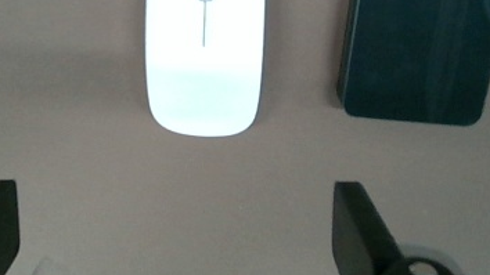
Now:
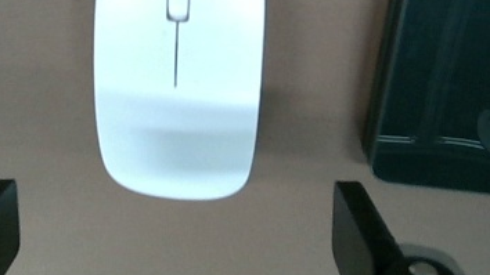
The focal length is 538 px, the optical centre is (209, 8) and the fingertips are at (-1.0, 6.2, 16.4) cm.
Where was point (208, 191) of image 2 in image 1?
[226, 128]
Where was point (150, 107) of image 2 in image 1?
[186, 63]
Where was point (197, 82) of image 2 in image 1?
[219, 43]
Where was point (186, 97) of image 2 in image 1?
[211, 55]
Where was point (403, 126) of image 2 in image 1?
[363, 75]
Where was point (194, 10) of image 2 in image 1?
out of view
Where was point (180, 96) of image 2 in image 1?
[207, 54]
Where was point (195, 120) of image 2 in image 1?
[218, 73]
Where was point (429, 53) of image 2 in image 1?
[378, 23]
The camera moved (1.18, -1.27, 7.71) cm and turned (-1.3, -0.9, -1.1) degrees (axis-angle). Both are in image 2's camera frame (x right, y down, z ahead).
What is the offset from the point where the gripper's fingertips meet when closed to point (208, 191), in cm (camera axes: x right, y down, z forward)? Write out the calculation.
Match in image 1: (226, 128)
Lens distortion: small
Corrected for the turn = (226, 128) rotated by (1.3, 0.9, 1.1) degrees = (232, 116)
Disparity in y = 116 - 191 = -75 px
Pixels from centre = 116 - 8 = 108 px
Depth = (focal length * move down - pixels from centre * move ahead) / disparity = (538 * (-1.27) - 108 * 7.71) / (-75) = (-683.26 - 832.68) / (-75) = -1515.94 / (-75) = 20.2 cm
Right of the camera = (x - centre x) * depth / focal length = (208 - 209) * 20.2 / 538 = 0.0 cm
Down from the camera = (y - centre y) * depth / focal length = (191 - 8) * 20.2 / 538 = 6.9 cm
From the fingertips = (right, down, depth) - fingertips = (0.0, 6.9, 20.2) - (-1.0, 6.2, 16.4) = (1.0, 0.7, 3.8) cm
Between the fingers? no
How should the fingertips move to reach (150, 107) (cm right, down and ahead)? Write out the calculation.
Match in image 1: (186, 63)
Lens distortion: small
Corrected for the turn = (186, 63) rotated by (1.3, 0.9, 1.1) degrees = (194, 50)
Disparity in y = 50 - 107 = -57 px
Pixels from centre = 50 - 8 = 42 px
Depth = (focal length * move down - pixels from centre * move ahead) / disparity = (538 * (-1.27) - 42 * 7.71) / (-57) = (-683.26 - 323.82) / (-57) = -1007.08 / (-57) = 17.7 cm
Right of the camera = (x - centre x) * depth / focal length = (150 - 209) * 17.7 / 538 = -1.9 cm
Down from the camera = (y - centre y) * depth / focal length = (107 - 8) * 17.7 / 538 = 3.3 cm
From the fingertips = (right, down, depth) - fingertips = (-1.9, 3.3, 17.7) - (-1.0, 6.2, 16.4) = (-0.9, -2.9, 1.3) cm
Between the fingers? no
